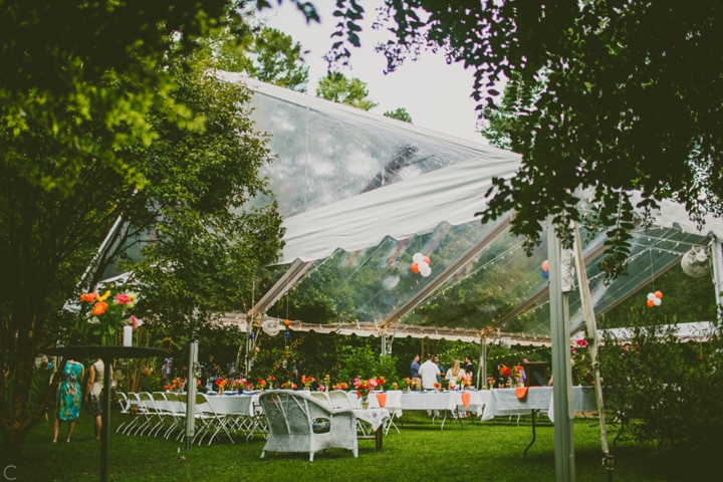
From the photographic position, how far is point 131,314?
800 centimetres

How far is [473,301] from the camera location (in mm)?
13633

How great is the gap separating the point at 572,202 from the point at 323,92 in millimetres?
22972

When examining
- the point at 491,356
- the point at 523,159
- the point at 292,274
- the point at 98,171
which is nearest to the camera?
the point at 523,159

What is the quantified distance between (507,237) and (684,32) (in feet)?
27.6

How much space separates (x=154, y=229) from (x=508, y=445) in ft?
17.0

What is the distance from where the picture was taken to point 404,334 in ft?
47.6

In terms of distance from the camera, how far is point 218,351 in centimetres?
1736

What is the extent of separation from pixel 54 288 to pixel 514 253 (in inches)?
302

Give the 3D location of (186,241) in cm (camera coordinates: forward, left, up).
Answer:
(800, 210, -1)

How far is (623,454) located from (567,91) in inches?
197

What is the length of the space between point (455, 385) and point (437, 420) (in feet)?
6.75

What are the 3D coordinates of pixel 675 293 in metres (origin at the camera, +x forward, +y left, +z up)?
(22.36, -10.52, -1.77)

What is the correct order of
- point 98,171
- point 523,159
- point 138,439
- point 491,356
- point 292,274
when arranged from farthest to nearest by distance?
point 491,356 > point 292,274 > point 138,439 > point 98,171 > point 523,159

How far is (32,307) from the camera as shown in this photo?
6.70 m

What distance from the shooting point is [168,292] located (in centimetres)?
771

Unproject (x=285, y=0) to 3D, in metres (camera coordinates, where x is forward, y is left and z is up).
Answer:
(2.02, 0.23, 0.73)

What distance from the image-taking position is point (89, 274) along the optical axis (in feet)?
25.4

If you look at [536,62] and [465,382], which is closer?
[536,62]

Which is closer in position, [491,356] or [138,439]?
[138,439]

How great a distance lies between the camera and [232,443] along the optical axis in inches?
352

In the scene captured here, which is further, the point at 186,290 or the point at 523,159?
the point at 186,290

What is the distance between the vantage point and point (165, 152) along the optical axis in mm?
7961
